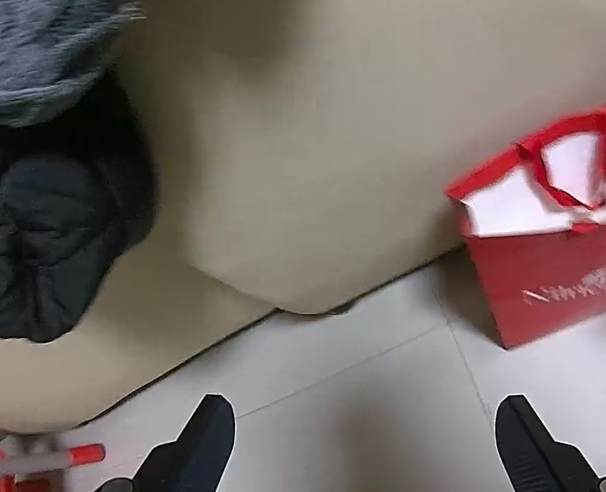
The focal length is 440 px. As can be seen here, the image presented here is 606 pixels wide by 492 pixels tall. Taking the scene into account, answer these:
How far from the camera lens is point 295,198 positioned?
0.221 m

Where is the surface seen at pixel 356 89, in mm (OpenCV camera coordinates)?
(21, -66, 175)

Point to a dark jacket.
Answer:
(14, 227)

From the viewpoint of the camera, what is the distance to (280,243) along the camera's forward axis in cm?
24.4

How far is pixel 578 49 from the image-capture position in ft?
0.548

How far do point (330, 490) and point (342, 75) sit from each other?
282 millimetres

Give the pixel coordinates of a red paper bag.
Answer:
(584, 220)

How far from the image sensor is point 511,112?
0.195m

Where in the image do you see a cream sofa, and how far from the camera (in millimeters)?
(399, 49), 162 millimeters

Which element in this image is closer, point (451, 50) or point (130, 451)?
point (451, 50)

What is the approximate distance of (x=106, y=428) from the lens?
1.612ft

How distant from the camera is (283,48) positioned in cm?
15.6

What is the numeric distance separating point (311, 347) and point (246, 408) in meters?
0.084

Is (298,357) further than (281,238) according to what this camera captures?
Yes

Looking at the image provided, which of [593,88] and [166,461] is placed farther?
[593,88]

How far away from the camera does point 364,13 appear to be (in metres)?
0.148

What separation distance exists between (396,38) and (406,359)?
0.238m

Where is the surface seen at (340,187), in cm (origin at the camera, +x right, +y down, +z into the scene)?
(1.9, -3.0, 22.1)

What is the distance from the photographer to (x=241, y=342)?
419 mm

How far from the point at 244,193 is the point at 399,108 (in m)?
0.083
